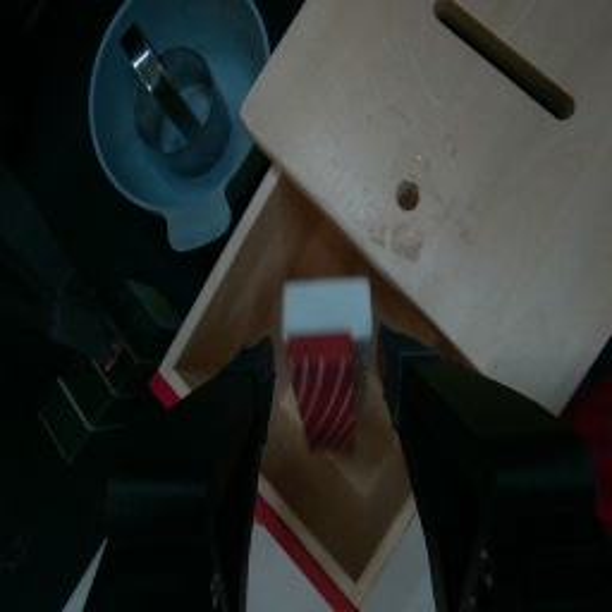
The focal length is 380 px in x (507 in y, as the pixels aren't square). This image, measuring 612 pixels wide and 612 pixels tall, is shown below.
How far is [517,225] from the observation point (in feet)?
0.448

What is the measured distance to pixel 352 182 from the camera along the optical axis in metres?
0.148

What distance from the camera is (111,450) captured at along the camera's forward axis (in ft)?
0.867

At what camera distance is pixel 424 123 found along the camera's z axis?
146 mm

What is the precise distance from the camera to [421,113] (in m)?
0.147

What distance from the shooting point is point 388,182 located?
0.146m

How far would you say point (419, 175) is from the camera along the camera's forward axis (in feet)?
0.473

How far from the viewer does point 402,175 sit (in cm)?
14.5
